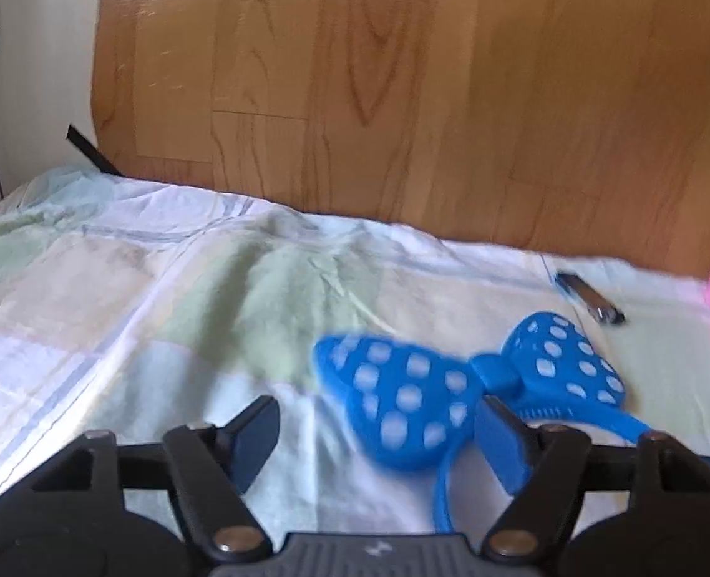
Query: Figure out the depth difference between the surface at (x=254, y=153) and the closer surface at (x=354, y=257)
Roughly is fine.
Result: About 7 centimetres.
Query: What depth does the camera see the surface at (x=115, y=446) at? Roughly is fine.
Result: About 8 centimetres.
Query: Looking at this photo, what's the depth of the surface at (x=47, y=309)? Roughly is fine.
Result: About 24 centimetres.
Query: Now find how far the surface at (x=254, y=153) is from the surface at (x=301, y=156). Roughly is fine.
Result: About 4 centimetres.
